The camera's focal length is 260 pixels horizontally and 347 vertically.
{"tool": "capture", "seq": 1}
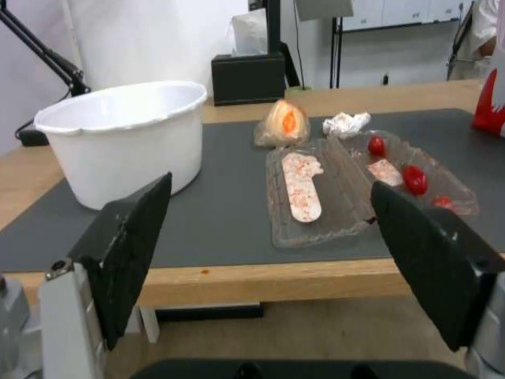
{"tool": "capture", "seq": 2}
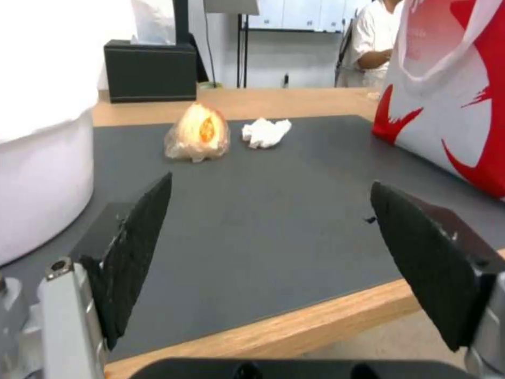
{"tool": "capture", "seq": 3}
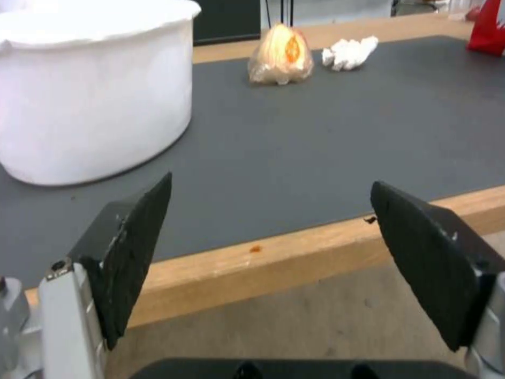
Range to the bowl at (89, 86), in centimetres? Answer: Maybe 18.8 cm.
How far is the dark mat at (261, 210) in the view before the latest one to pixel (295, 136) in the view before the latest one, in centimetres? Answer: My estimate is 22.8 cm.
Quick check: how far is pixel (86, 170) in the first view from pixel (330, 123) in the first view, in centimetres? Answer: Close to 40.0 cm.
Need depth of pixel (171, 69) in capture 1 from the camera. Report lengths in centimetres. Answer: It's about 85.5 cm away.
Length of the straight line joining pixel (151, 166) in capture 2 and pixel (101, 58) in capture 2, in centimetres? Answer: Approximately 46.3 cm.
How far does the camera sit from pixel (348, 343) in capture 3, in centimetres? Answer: The camera is 91.3 cm from pixel (348, 343) in capture 3.
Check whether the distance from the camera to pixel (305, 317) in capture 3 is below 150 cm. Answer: Yes
